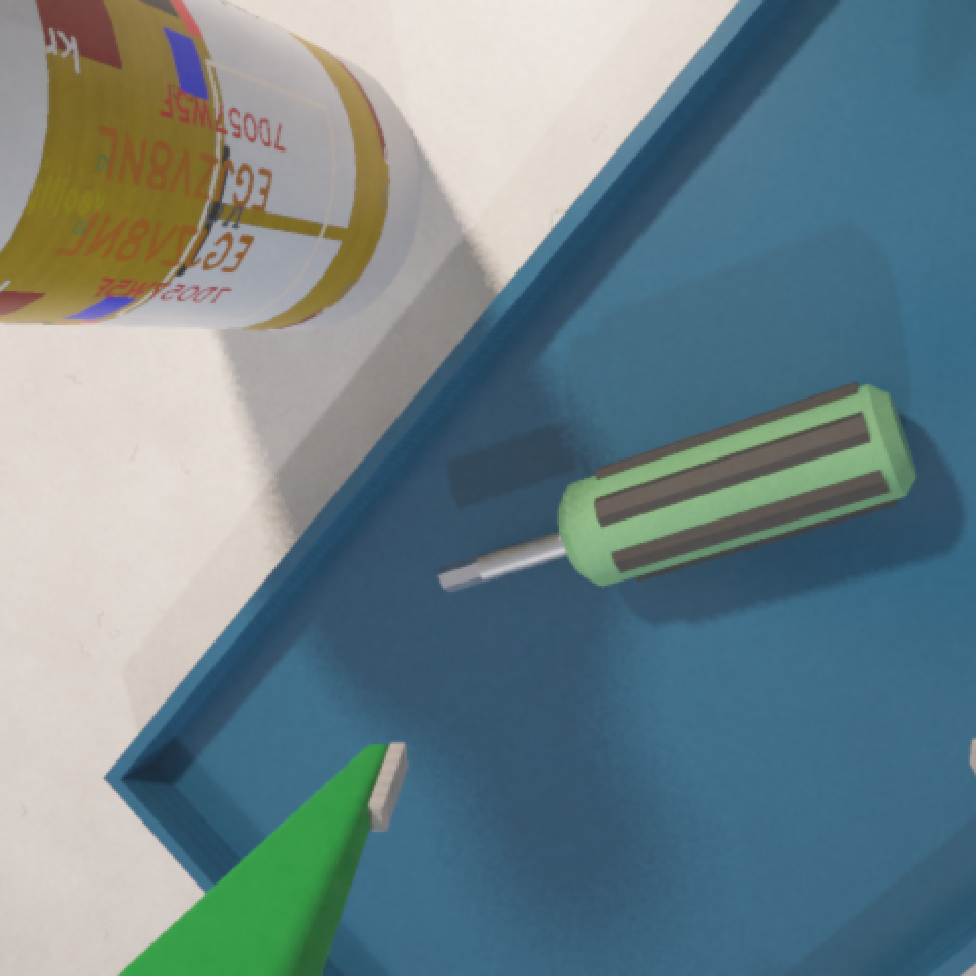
Q1. Forward gap along the approach axis between gripper tips and the screwdriver?
A1. Estimated 6.0 centimeters.

Q2. What do the fingertips have to move, sideways, up/down and forward/back, to reach the bottle?
A2. The fingertips need to go 8.7 centimeters to the left, 8.2 centimeters up and 1.9 centimeters forward.

Q3. Along the tool's pointing axis, how far past the tip is the tray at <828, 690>?
A3. Approximately 6.8 centimeters.

Q4. In the wrist view, how should the gripper be shifted to sit in line with the screwdriver?
A4. Roughly 1.0 centimeters to the right and 2.0 centimeters up.

Q5. For the fingertips to meet the spot at <814, 464>, what sideways, vertical and forward/back shift is required?
A5. The spot at <814, 464> is 2.7 centimeters to the right, 2.7 centimeters up and 5.6 centimeters forward.

Q6. The tray is on the left or the right of the end effector?
A6. Looks like right.

